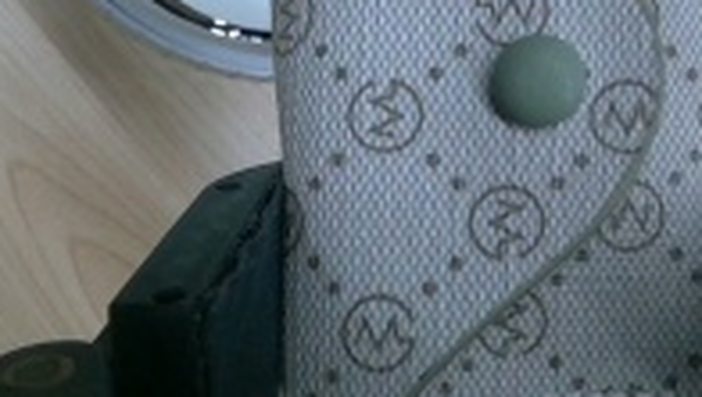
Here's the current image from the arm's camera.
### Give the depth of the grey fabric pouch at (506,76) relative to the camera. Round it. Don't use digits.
Eight centimetres.

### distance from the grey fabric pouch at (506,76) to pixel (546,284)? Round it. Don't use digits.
Two centimetres.

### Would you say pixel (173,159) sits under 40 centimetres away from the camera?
Yes.

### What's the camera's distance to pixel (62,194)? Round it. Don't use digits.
Twenty-five centimetres.

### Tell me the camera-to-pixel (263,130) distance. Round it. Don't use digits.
Twenty-six centimetres.

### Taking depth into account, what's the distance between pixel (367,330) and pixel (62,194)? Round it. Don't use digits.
Nineteen centimetres.

